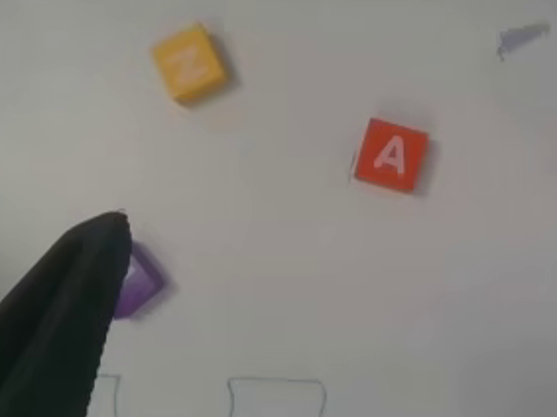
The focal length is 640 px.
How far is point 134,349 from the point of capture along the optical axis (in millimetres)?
337

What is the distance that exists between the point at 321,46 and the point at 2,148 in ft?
0.590

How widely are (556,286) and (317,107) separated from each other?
0.152 meters

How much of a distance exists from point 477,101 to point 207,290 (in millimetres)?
170

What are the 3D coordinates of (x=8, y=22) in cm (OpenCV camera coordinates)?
(-14.5, -10.0, 36.4)

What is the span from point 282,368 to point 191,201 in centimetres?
9.9

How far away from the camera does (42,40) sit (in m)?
0.360

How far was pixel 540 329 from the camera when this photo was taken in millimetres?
312

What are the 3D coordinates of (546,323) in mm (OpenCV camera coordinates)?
(135, 58, 312)

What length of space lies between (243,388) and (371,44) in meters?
0.190

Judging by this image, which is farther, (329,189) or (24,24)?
(24,24)

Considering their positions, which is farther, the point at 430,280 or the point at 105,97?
the point at 105,97

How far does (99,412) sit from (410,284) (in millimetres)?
177

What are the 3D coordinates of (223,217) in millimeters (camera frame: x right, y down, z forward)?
(-28, 5, 338)

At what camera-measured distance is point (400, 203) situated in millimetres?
327

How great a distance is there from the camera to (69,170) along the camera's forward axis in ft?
1.152

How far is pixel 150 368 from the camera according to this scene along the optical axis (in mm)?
335

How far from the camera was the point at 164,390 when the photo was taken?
333 mm

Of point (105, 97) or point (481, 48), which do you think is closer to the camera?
point (481, 48)

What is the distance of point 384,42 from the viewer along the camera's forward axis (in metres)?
0.336

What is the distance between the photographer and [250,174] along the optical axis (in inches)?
13.33
